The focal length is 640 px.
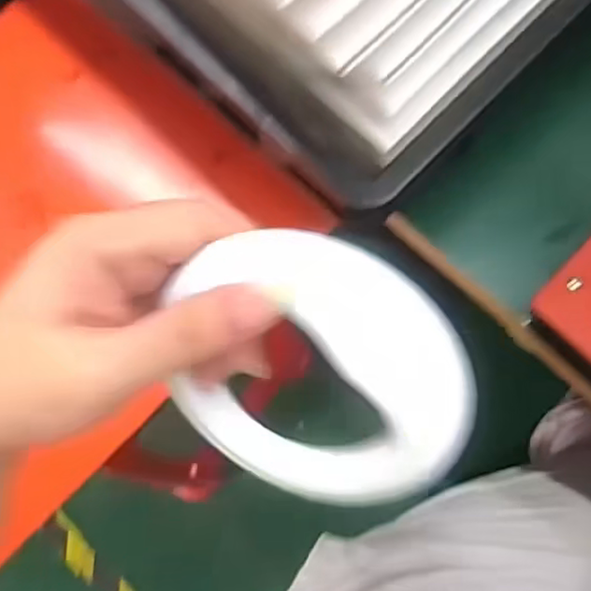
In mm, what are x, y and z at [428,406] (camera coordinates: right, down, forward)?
(54, 45, 245)

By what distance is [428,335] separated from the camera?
0.233 metres

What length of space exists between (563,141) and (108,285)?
12.05 inches

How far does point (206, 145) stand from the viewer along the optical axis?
23.87 inches

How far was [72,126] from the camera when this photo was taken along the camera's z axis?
636mm

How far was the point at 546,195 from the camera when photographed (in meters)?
0.408

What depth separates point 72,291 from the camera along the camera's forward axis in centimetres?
23.9

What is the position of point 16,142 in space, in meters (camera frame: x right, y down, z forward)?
(-0.240, -0.129, 0.634)

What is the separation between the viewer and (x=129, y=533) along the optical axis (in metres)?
1.107

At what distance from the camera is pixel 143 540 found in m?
1.106

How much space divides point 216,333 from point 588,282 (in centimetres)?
21.2

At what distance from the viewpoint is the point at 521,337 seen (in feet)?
1.253

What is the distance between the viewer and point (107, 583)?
112.8cm

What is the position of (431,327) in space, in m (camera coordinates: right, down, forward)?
(0.052, 0.013, 0.232)
